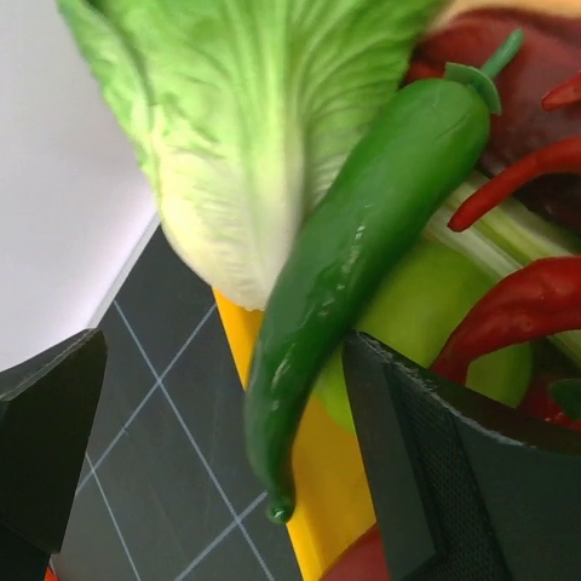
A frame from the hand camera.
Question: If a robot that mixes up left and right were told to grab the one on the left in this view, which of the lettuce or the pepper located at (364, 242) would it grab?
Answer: the pepper

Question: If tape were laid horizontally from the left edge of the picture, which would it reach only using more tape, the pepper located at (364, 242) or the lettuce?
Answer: the pepper

